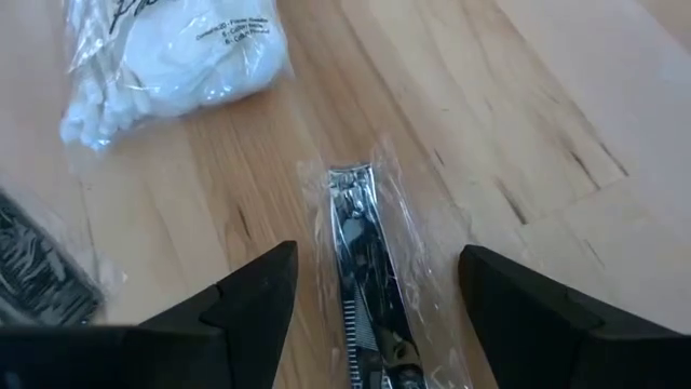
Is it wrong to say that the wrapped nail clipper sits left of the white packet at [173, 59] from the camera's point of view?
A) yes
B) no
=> A
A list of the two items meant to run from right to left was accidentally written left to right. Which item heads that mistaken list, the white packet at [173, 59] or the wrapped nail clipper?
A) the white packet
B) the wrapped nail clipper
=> A
